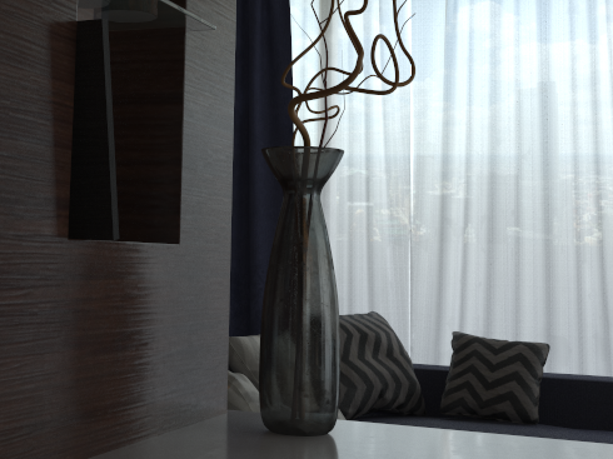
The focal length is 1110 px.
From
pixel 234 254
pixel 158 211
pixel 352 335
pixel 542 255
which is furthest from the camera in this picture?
pixel 234 254

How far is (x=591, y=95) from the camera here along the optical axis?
5472 millimetres

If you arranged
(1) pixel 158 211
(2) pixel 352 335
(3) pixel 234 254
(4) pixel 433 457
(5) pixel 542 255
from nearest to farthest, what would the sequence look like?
1. (4) pixel 433 457
2. (1) pixel 158 211
3. (2) pixel 352 335
4. (5) pixel 542 255
5. (3) pixel 234 254

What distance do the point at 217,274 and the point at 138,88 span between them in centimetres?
27

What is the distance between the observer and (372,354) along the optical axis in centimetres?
481

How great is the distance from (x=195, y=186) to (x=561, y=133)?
14.5 ft

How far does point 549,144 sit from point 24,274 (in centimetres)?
475

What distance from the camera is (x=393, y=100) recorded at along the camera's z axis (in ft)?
19.0

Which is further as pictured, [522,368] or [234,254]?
[234,254]

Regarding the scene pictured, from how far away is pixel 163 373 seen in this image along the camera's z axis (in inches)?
51.3

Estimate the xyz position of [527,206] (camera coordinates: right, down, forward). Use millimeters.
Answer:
(1070, -119, 5592)

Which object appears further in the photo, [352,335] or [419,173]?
[419,173]

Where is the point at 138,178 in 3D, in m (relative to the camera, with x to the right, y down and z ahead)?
(-0.21, -0.06, 1.36)

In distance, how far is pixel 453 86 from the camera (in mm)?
5645

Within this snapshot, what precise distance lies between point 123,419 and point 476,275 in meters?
4.59

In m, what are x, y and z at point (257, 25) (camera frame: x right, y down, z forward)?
(-0.26, -1.10, 5.91)

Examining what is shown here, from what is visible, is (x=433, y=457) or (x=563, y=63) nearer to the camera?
(x=433, y=457)

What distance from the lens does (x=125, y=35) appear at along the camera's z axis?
4.50ft

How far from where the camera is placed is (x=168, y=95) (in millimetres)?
1351

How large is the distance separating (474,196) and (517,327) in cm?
66

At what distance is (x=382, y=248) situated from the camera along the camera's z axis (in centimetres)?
580

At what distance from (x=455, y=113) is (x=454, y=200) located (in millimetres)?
441

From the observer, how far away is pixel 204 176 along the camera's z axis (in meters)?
1.42
